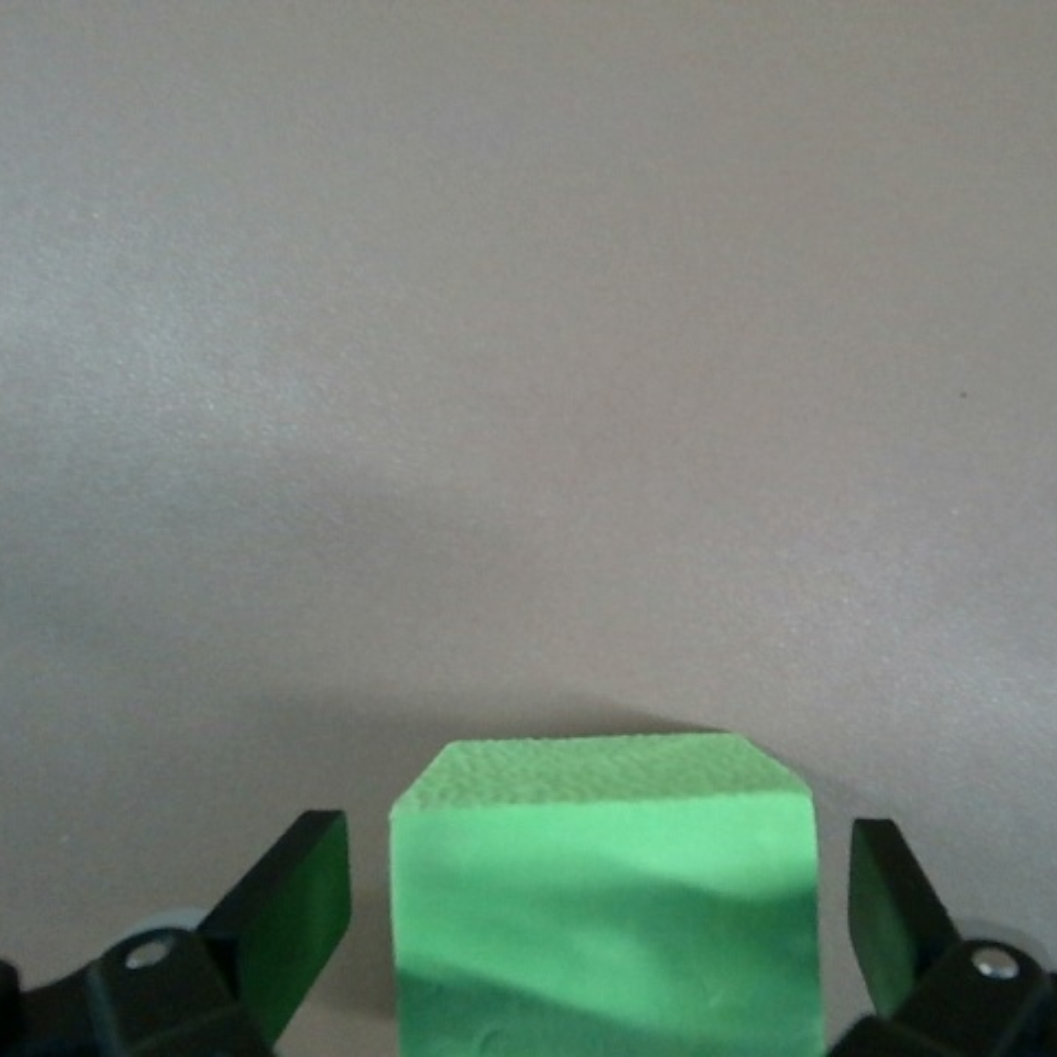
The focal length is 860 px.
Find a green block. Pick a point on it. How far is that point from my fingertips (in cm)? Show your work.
Where the fingertips would meet: pixel (600, 860), depth ≈ 16.4 cm
Green block: pixel (606, 892), depth ≈ 11.6 cm
Forward = object depth - fingertip depth = 11.6 - 16.4 = -4.8 cm
Right of the fingertips ≈ 0.4 cm
Down from the fingertips ≈ -1.4 cm
Distance = √(forward² + right² + down²) = √((-4.8)² + 0.4² + (-1.4)²) = 5.0 cm
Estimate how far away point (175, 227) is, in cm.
17.7
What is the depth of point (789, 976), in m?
0.119
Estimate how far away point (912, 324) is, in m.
0.192
